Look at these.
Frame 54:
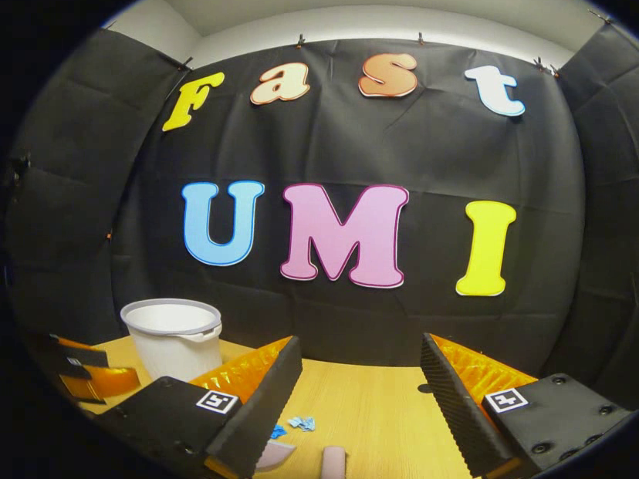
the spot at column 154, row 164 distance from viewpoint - 88.5 cm
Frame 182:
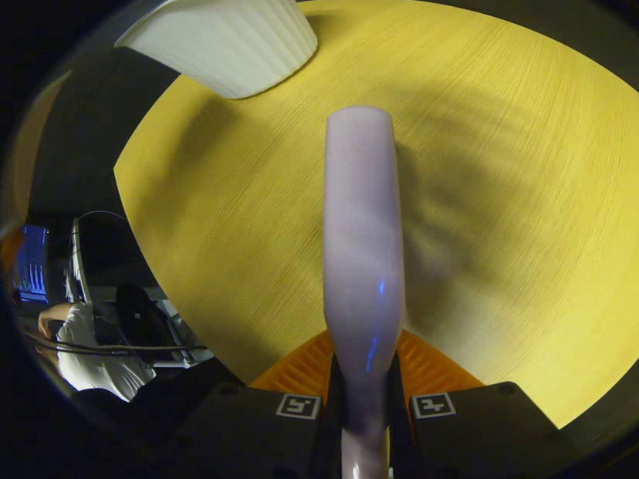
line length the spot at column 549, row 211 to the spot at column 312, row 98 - 19.6 cm
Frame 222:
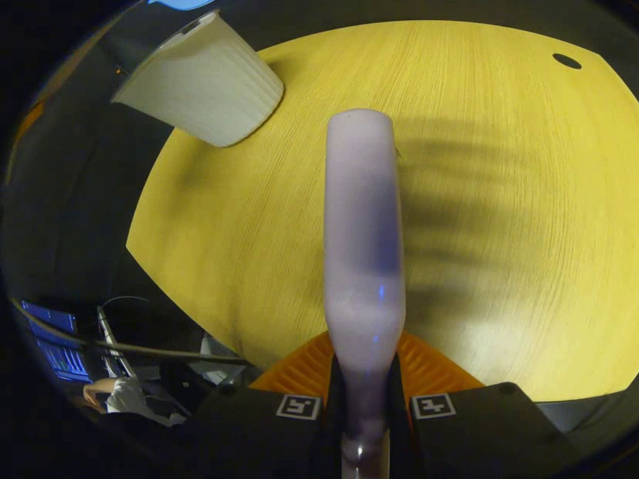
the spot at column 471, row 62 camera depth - 13.4 cm
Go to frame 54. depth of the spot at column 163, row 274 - 86.4 cm
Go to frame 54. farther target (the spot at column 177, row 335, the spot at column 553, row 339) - the spot at column 553, row 339
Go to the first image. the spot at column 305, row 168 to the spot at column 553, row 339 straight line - 109.7 cm
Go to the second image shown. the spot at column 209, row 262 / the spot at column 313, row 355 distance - 14.1 cm
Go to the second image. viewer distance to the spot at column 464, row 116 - 12.2 cm
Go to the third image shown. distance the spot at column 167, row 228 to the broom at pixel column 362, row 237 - 32.4 cm
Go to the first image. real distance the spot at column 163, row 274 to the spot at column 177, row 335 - 68.6 cm
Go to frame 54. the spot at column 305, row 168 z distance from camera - 72.1 cm
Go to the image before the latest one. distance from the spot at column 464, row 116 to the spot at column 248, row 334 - 24.5 cm
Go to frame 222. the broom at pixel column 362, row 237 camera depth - 9.3 cm
